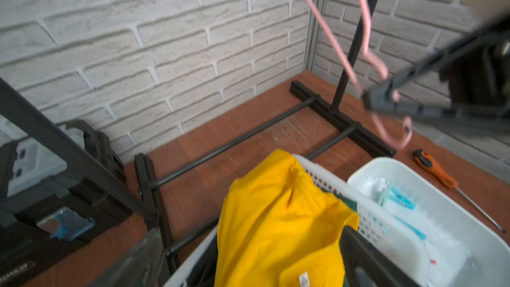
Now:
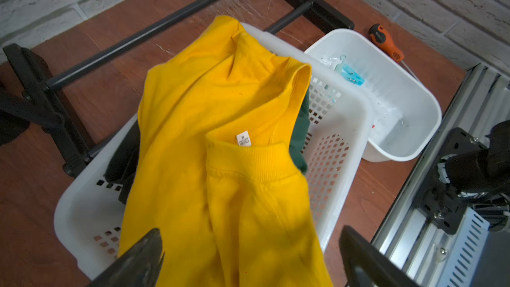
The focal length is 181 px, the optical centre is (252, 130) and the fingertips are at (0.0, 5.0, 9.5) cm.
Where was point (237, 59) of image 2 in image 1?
[295, 194]
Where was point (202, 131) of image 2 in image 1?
[272, 266]
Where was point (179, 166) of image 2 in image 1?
out of view
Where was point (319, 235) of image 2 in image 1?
out of view
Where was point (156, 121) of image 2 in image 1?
[234, 246]
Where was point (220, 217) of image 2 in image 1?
out of view
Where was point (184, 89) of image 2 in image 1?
[255, 218]
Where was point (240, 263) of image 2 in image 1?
out of view
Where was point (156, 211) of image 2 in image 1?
out of view
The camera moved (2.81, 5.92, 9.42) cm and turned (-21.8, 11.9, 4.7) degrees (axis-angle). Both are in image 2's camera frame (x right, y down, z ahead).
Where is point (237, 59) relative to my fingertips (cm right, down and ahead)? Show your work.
In image 1: (295, 194)
Lens distortion: small, but non-square pixels can throw off triangulation
Depth by eye ≈ 22.4 cm
Right of the camera ≈ -1.9 cm
Down from the camera ≈ -8.3 cm
Offset = (right, down, depth) - fingertips = (-1.9, -8.3, 22.4) - (0.0, 5.0, 9.5) = (-1.9, -13.3, 12.9) cm
Would the fingertips close on that exact spot? no
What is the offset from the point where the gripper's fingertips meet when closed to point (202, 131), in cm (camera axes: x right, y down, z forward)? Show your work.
In image 1: (272, 266)
Lens distortion: small, but non-square pixels can throw off triangulation
Depth by eye ≈ 18.1 cm
Right of the camera = (x - centre x) × depth / focal length = (202 - 252) × 18.1 / 181 = -5.0 cm
Down from the camera = (y - centre y) × depth / focal length = (131 - 130) × 18.1 / 181 = 0.1 cm
Offset = (right, down, depth) - fingertips = (-5.0, 0.1, 18.1) - (0.0, 5.0, 9.5) = (-5.0, -4.9, 8.6) cm
Would the fingertips close on that exact spot? no
